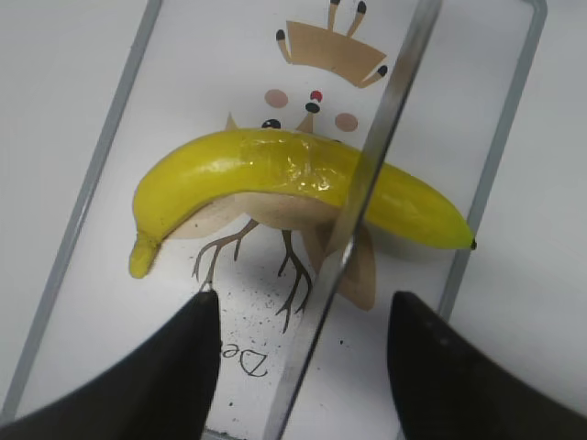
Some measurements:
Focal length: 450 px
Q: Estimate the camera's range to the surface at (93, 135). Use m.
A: 0.262
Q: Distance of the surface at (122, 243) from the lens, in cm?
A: 25.8
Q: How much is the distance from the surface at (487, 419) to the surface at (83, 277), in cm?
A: 24.3
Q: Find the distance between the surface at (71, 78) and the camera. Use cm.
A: 26.2
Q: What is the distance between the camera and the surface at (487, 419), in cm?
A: 6.7
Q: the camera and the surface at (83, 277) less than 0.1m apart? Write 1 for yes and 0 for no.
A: 0
